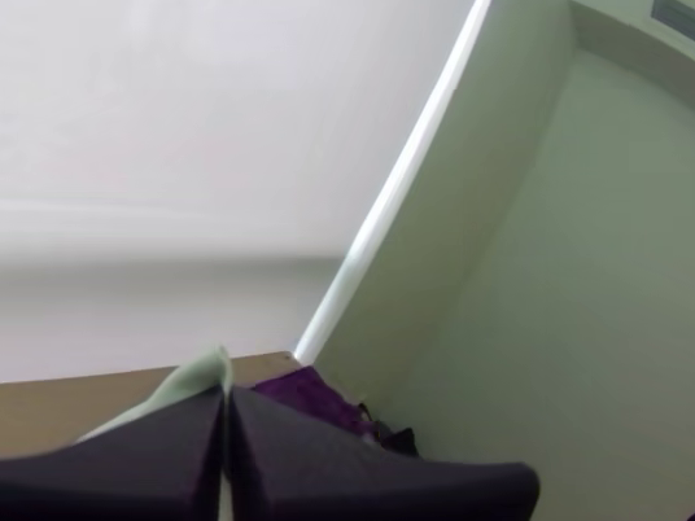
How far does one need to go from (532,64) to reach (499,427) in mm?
1374

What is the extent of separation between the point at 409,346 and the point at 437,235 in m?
0.65

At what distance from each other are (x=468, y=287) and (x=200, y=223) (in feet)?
4.65

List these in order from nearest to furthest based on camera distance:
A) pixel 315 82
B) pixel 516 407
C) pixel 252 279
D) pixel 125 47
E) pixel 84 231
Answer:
pixel 125 47 < pixel 84 231 < pixel 315 82 < pixel 252 279 < pixel 516 407

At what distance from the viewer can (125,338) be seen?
0.66 metres

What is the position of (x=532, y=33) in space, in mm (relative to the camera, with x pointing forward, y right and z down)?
(1132, 594, -658)

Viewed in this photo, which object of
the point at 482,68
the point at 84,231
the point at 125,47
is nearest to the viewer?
the point at 125,47

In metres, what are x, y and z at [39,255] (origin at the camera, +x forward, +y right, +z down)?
(0.468, -0.385, -0.010)

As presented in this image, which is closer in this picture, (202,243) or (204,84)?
(204,84)

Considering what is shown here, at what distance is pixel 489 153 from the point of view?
127.7 cm

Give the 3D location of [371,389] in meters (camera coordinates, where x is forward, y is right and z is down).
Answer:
(1.728, 0.109, 0.504)

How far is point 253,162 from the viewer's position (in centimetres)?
67.8

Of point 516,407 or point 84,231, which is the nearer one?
point 84,231

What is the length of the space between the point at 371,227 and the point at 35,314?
2.486ft

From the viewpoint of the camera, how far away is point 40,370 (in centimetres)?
54.5

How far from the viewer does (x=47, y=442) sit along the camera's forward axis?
401 mm

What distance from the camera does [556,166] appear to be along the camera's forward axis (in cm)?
165.5

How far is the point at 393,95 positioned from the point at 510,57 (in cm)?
48.6

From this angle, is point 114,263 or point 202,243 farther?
point 202,243

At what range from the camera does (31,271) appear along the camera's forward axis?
0.47 meters

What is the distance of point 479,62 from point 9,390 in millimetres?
1131

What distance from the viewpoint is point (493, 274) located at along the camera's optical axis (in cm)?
180.1

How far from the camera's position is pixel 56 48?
36.1cm
